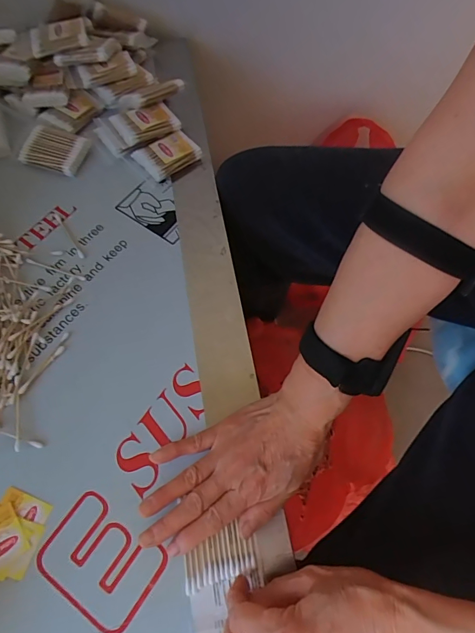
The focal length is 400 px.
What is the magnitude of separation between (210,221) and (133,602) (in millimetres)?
380

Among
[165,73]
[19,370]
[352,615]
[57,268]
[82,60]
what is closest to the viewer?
[352,615]

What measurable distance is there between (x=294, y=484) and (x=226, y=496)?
0.185 feet

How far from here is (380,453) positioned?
575mm

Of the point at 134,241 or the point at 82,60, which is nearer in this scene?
the point at 134,241

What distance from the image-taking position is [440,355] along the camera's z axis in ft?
1.493

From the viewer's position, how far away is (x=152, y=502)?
1.070 ft

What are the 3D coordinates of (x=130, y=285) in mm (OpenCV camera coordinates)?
(-118, -34, 441)

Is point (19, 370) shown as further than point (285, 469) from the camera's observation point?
Yes

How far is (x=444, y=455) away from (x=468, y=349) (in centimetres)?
13.8

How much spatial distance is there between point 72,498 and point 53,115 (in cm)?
47.3

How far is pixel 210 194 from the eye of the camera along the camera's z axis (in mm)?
496

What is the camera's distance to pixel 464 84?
0.210 metres

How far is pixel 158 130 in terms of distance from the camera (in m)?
0.511

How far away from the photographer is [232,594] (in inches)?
11.41

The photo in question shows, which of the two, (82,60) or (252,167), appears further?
(82,60)

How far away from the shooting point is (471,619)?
21.7cm

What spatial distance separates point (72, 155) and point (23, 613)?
0.475 m

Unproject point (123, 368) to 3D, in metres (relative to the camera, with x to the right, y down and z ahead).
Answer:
(-0.120, 0.055, 0.421)

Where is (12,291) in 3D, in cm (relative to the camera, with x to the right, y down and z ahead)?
(-23.9, -2.6, 42.3)

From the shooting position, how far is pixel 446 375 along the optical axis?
1.461 feet

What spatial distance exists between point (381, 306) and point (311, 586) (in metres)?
0.193

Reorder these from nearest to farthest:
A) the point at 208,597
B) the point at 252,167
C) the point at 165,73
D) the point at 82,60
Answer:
the point at 208,597 → the point at 252,167 → the point at 82,60 → the point at 165,73
